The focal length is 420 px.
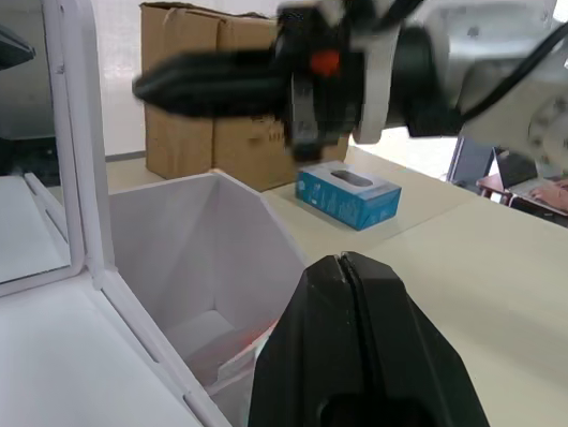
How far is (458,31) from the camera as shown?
0.682ft

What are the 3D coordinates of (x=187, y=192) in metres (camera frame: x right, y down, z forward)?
(-0.067, -0.014, 0.293)

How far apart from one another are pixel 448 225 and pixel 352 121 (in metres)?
0.442

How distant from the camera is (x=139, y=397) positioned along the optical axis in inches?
6.02

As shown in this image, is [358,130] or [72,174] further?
[358,130]

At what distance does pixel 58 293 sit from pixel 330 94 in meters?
0.163

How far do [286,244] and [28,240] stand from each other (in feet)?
0.447

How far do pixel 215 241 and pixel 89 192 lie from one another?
0.144m

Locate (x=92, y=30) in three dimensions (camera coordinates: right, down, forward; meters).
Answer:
(-0.072, -0.068, 0.161)

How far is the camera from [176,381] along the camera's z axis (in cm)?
15.8

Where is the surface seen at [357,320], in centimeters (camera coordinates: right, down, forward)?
(1.2, 1.7, 6.8)

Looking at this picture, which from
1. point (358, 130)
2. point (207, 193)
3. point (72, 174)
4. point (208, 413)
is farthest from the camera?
point (207, 193)

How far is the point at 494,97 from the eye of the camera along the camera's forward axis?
0.205 meters

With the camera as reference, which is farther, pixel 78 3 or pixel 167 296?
pixel 167 296

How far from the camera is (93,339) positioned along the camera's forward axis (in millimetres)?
176

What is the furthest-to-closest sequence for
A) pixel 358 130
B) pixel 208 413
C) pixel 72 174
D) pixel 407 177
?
pixel 407 177, pixel 358 130, pixel 72 174, pixel 208 413

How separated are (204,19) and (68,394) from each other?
0.436 m

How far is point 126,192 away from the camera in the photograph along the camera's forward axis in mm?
266

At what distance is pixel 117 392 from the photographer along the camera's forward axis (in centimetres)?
15.4

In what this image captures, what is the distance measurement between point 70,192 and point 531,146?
0.225 meters

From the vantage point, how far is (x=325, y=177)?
0.571 meters

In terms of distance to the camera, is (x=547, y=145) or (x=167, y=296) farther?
(x=167, y=296)

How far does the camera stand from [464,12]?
8.39 inches
